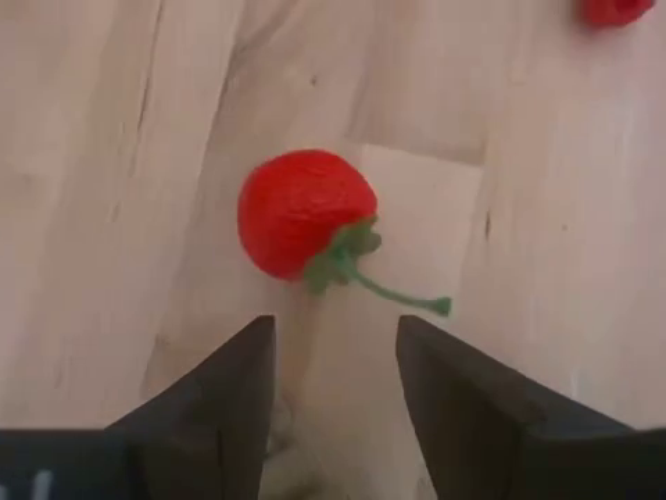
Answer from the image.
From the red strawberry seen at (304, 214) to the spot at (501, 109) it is 0.081 meters.
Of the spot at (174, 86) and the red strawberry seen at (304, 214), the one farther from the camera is the spot at (174, 86).
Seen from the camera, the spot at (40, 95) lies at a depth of 0.153 meters.
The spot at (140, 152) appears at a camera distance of 0.151 meters.
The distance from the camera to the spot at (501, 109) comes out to 0.157 meters.
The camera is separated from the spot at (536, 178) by 0.154 meters.
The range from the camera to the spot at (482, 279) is 0.149 meters.
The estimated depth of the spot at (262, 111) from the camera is 0.154 meters.
